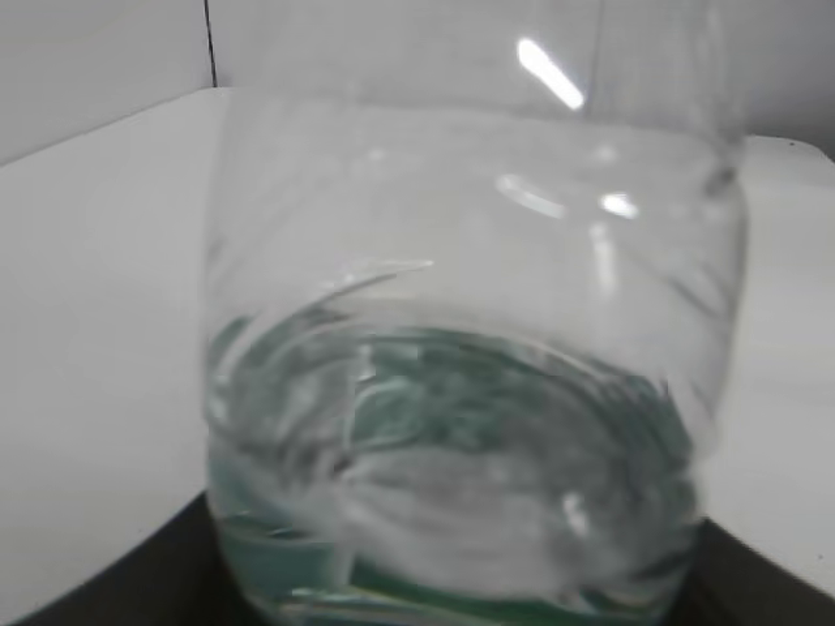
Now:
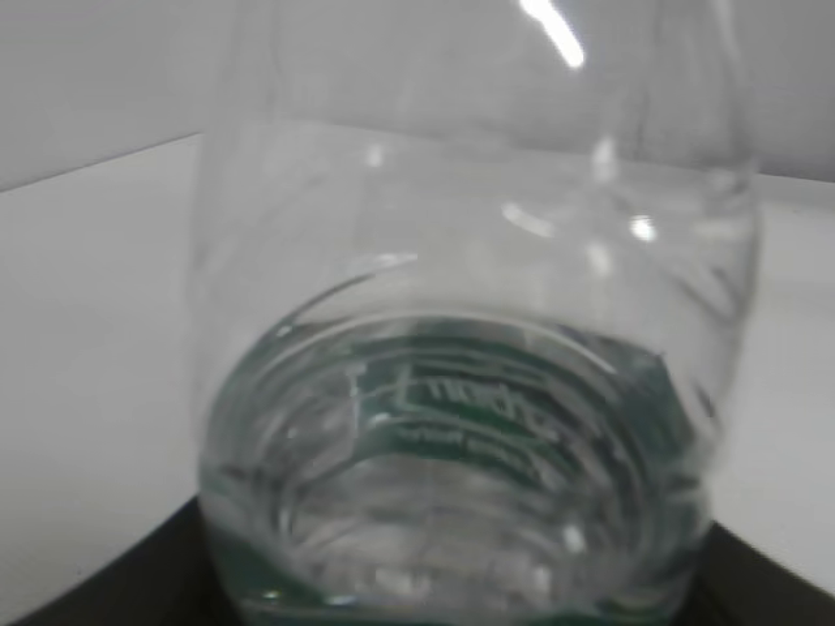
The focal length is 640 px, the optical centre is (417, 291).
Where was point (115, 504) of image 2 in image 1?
[97, 524]
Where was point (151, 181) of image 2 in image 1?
[108, 176]
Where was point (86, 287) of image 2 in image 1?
[51, 299]
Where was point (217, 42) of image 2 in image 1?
[164, 20]
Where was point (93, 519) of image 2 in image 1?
[77, 541]
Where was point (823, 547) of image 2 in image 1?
[753, 517]
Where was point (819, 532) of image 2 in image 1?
[750, 503]
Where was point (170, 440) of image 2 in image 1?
[145, 456]
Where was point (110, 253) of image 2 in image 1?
[72, 260]
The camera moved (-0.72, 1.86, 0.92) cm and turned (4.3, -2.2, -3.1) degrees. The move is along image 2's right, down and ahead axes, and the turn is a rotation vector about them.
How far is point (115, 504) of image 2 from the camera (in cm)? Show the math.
Same point in image 1: (97, 524)
Lens distortion: small
Corrected for the turn = (97, 524) rotated by (-4.3, 2.2, 3.1) degrees = (105, 558)
Disparity in y = 558 - 504 = 54 px
Pixels from centre = 558 - 291 = 267 px
Depth = (focal length * move down - pixels from centre * move ahead) / disparity = (640 * 1.86 - 267 * 0.92) / 54 = (1190.4 - 245.64) / 54 = 944.76 / 54 = 17.5 cm
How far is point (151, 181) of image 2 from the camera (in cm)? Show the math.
Same point in image 1: (108, 176)
Lens distortion: small
Corrected for the turn = (108, 176) rotated by (-4.3, 2.2, 3.1) degrees = (146, 211)
Disparity in y = 211 - 181 = 30 px
Pixels from centre = 211 - 291 = -80 px
Depth = (focal length * move down - pixels from centre * move ahead) / disparity = (640 * 1.86 - (-80) * 0.92) / 30 = (1190.4 - (-73.6)) / 30 = 1264 / 30 = 42.1 cm
